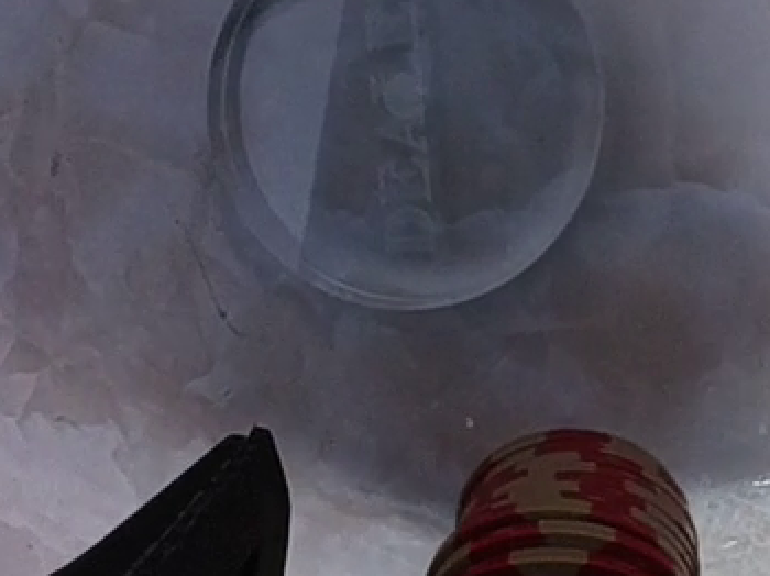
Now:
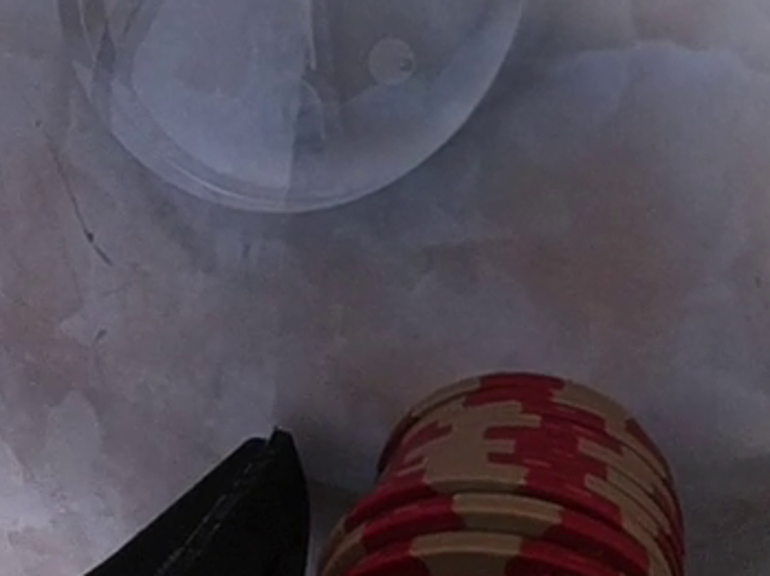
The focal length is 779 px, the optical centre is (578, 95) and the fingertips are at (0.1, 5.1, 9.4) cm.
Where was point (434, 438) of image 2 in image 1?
[514, 479]
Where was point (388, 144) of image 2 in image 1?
[484, 260]
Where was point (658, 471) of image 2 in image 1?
[682, 506]
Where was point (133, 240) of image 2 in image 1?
[262, 320]
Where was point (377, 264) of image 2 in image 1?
[468, 347]
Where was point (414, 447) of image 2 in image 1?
[498, 485]
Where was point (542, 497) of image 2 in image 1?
[601, 522]
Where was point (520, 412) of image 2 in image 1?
[579, 460]
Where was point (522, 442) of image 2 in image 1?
[583, 483]
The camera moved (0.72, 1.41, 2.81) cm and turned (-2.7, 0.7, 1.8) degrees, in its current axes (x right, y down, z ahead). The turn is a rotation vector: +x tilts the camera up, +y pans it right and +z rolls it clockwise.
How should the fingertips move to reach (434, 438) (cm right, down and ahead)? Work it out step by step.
In image 1: (514, 479)
Lens distortion: large, but it has little effect on this depth
With the camera's turn undone = (514, 479) rotated by (2.7, -0.7, -1.8) degrees = (517, 437)
Disparity in x = 517 − 434 = 83 px
Pixels from centre = 517 − 578 = -61 px
Depth = (focal length × move right − pixels from centre × move ahead) / disparity = (779 × 0.72 − (-61) × 2.81) / 83 = (560.88 − (-171.41)) / 83 = 732.29 / 83 = 8.8 cm
Right of the camera ≈ -1.8 cm
Down from the camera ≈ 4.2 cm
From the fingertips = (right, down, depth) − fingertips = (-1.8, 4.2, 8.8) − (0.1, 5.1, 9.4) = (-1.9, -0.9, -0.6) cm
Between the fingers? maybe
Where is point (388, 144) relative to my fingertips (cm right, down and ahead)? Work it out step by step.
In image 1: (484, 260)
Lens distortion: small
With the camera's turn undone = (484, 260) rotated by (2.7, -0.7, -1.8) degrees = (480, 225)
Disparity in x = 480 − 388 = 92 px
Pixels from centre = 480 − 578 = -98 px
Depth = (focal length × move right − pixels from centre × move ahead) / disparity = (779 × 0.72 − (-98) × 2.81) / 92 = (560.88 − (-275.38)) / 92 = 836.26 / 92 = 9.1 cm
Right of the camera = (x − centre x) × depth / focal length = (388 − 578) × 9.1 / 779 = -2.2 cm
Down from the camera = (y − centre y) × depth / focal length = (144 − 95) × 9.1 / 779 = 0.6 cm
From the fingertips = (right, down, depth) − fingertips = (-2.2, 0.6, 9.1) − (0.1, 5.1, 9.4) = (-2.3, -4.5, -0.3) cm
Between the fingers? no
